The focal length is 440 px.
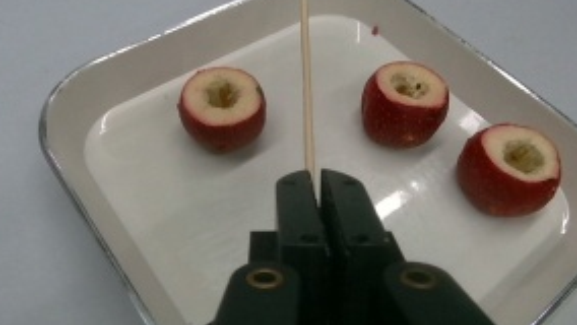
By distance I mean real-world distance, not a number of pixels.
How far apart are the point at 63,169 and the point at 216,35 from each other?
0.264ft

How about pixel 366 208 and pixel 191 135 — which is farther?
pixel 191 135

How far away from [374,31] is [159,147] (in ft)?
0.355

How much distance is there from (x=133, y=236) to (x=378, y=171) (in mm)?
86

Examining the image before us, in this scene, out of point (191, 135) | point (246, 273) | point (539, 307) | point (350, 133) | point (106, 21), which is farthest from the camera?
point (106, 21)

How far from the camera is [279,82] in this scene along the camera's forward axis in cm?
17.8

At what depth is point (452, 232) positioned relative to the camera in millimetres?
147

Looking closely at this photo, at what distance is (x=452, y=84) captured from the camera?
18.2 cm

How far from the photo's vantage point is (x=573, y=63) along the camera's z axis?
0.675 feet

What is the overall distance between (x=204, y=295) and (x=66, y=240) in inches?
1.88

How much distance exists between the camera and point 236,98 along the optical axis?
15.2 centimetres

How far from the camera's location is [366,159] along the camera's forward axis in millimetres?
160

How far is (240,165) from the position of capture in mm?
153

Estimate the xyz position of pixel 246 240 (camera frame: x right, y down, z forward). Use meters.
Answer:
(-0.013, 0.025, 0.137)

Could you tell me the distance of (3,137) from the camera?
15.4cm

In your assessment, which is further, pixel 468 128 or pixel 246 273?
pixel 468 128

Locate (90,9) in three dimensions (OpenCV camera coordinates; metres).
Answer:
(-0.089, -0.069, 0.197)

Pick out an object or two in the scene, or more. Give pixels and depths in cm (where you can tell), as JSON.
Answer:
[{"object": "white tray", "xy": [145, 63], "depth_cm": 16.3}, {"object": "thin wooden skewer", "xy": [307, 70]}]
